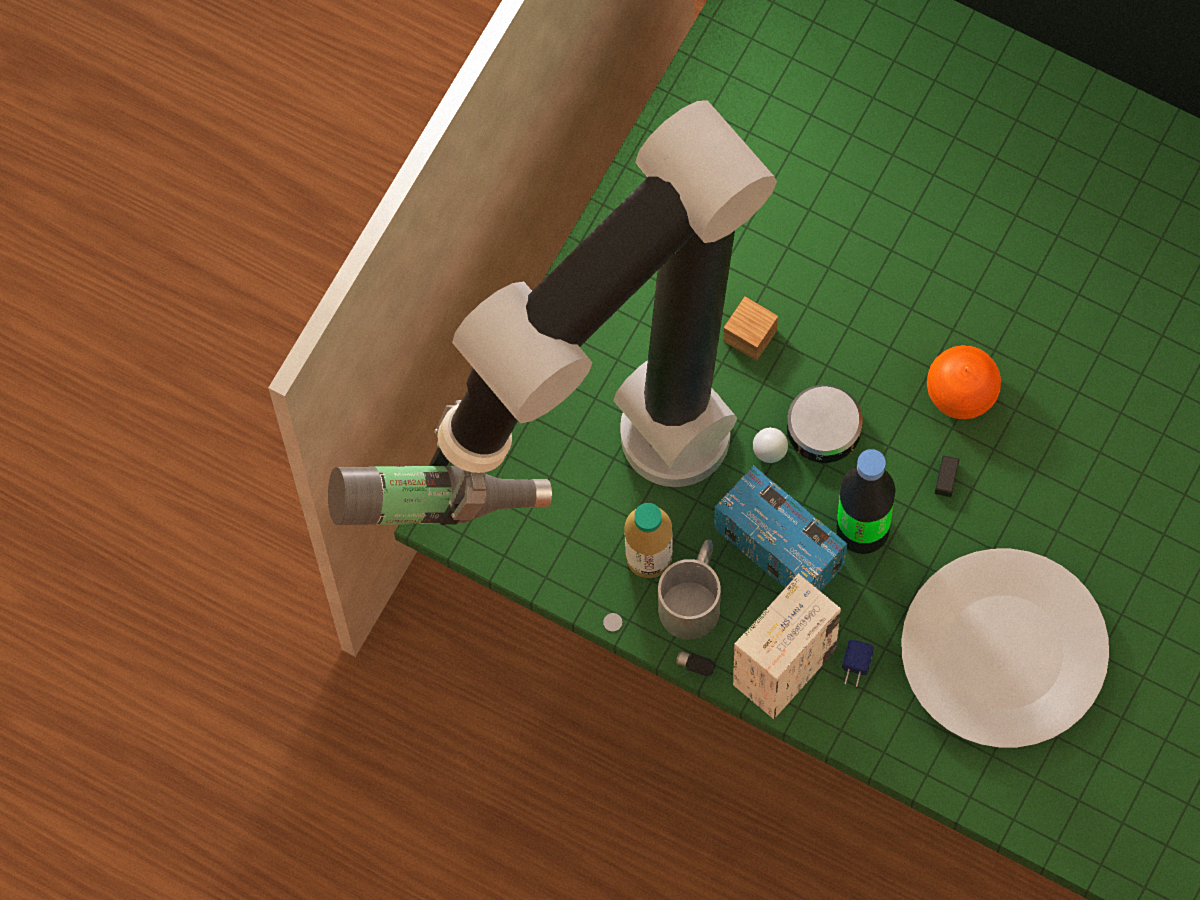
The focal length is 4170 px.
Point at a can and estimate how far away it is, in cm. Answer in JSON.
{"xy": [824, 423], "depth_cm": 470.9}
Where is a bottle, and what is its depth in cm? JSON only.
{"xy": [866, 504], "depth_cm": 454.9}
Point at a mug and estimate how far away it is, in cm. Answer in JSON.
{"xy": [690, 596], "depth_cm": 467.9}
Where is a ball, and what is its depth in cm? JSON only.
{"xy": [770, 445], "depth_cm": 469.8}
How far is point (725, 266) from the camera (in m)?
4.24
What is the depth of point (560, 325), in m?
4.07
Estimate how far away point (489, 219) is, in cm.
488.0
